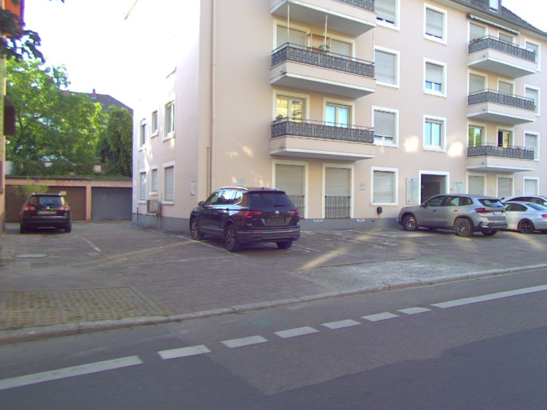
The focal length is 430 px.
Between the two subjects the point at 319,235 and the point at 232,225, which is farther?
the point at 319,235

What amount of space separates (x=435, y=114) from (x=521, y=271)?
13.9 m

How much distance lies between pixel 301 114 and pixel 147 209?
783 centimetres

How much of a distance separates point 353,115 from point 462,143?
25.3 feet

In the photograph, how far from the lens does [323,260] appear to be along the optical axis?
385 inches

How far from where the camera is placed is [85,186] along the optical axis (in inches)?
1018

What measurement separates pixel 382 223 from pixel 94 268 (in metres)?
14.5

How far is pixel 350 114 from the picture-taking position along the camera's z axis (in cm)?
1879

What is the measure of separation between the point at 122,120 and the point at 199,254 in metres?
23.5

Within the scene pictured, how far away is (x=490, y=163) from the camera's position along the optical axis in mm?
22170

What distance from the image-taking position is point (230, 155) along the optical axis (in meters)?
15.9

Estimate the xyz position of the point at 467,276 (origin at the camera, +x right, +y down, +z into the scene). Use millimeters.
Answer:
(3884, 1375, 8583)

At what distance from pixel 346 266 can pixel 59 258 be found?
613 cm

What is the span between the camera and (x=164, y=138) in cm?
1834

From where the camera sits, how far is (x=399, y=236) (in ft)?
48.0

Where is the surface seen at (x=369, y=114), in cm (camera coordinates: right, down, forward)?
(436, -395, 1937)

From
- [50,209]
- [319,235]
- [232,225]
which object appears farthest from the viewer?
[50,209]

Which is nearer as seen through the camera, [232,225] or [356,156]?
[232,225]

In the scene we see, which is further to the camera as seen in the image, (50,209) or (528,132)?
(528,132)

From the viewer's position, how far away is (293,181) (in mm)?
17432

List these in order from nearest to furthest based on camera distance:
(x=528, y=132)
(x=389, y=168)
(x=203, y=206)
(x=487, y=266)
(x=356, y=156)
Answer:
(x=487, y=266) < (x=203, y=206) < (x=356, y=156) < (x=389, y=168) < (x=528, y=132)

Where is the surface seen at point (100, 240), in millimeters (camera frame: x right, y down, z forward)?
(-4936, 972, 12277)

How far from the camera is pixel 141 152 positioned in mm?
21815
